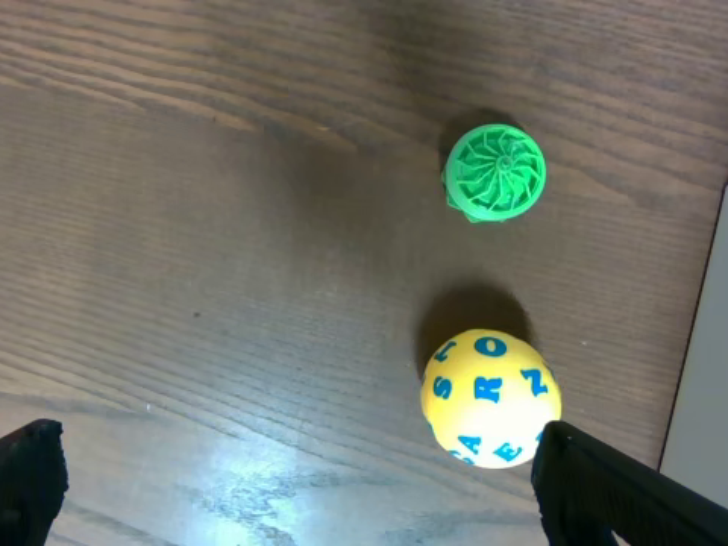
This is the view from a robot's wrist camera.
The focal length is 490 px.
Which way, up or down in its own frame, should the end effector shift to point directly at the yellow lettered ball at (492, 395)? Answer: down
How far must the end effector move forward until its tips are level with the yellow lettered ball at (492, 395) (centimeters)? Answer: ~10.1 cm
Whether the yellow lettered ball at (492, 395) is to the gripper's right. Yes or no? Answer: yes
